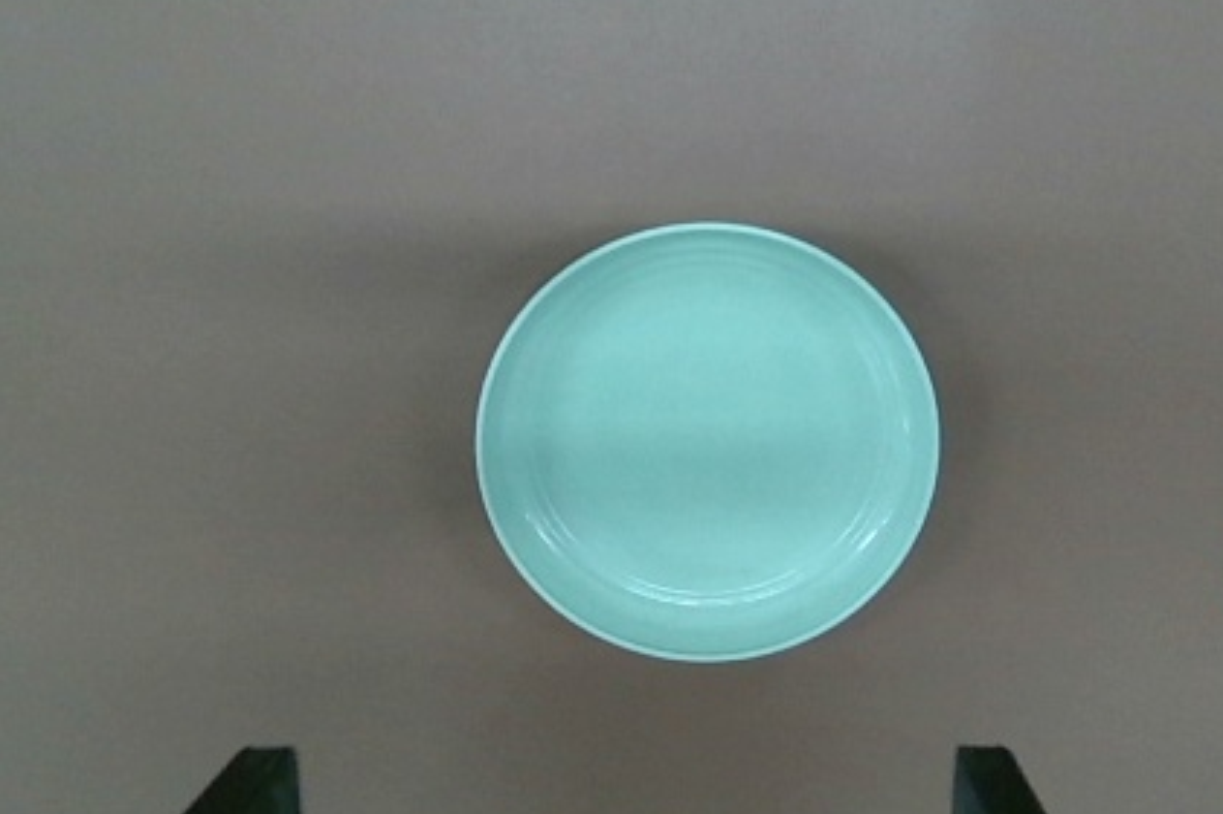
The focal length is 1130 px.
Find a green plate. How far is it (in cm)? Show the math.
Position in the image: (707, 408)
Edges: (477, 443), (936, 443)
Apparent size = 936 - 477 = 459 px
Real size ≈ 19.6 cm
Depth = focal length · real size / apparent size = 1130 · 19.6 / 459 = 48.3 cm
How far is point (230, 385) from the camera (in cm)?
49.8
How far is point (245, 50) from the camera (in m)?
0.462
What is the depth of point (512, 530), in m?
0.494
